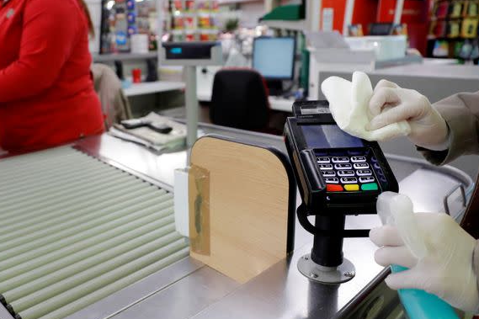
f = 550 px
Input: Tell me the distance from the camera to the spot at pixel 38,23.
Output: Somewhere near 1734 mm.
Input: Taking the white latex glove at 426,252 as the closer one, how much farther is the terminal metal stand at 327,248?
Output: That's about 215 mm.
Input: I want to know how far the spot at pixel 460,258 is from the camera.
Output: 676 mm, roughly.
